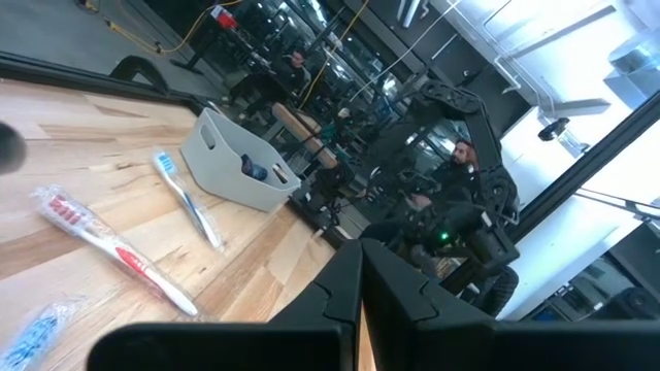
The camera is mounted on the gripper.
Is the white bin seen at column 219, row 142 narrow enough for fingers limited to a 10 cm opening? (Y/N) N
Would the white bin seen at column 219, row 142 have to shift to the right or to the left to be centred horizontally in the shot? right
So if the white bin seen at column 219, row 142 were to go to where the toothbrush seen at column 163, row 163 is, what's that move in the camera's left/right, up/down and forward/back? Report lengths in centimetres. Use signs: + is left and down and forward. [+6.4, +3.5, -4.5]
